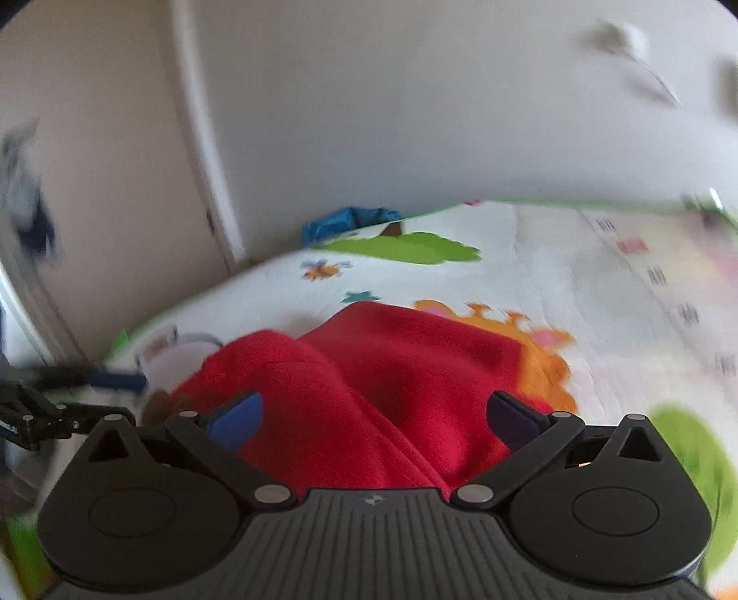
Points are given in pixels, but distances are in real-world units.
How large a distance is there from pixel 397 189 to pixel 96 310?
1179 mm

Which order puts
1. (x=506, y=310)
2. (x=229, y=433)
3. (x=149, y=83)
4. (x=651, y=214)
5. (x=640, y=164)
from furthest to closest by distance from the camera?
(x=149, y=83) > (x=640, y=164) > (x=651, y=214) > (x=506, y=310) > (x=229, y=433)

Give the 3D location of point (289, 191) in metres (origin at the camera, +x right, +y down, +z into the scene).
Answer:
(-0.300, -0.452, 1.178)

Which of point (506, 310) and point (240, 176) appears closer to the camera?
point (506, 310)

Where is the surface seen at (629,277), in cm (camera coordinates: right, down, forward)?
(38.1, -5.7, 41.0)

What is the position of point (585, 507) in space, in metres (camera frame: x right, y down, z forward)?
(0.040, 0.035, 0.048)

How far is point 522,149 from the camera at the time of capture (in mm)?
757

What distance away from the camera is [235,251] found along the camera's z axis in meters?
1.42

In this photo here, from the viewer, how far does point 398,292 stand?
42.9 centimetres

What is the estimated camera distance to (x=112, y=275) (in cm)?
103.9

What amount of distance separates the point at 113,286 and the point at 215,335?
3.482ft

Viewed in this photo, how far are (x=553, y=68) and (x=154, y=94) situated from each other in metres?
1.32

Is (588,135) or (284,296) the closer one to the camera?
(284,296)

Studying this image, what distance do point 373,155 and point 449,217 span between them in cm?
41.0

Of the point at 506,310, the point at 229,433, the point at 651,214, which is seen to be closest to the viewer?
the point at 229,433

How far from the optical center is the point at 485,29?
1.968 feet

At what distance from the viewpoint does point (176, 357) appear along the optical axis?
35.1 centimetres

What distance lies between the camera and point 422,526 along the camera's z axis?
5.0 cm

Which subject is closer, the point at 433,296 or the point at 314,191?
the point at 433,296

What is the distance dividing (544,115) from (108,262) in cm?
147.6

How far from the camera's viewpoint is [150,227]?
3.699 feet

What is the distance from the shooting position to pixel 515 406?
0.351 feet

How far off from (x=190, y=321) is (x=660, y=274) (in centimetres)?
67.9
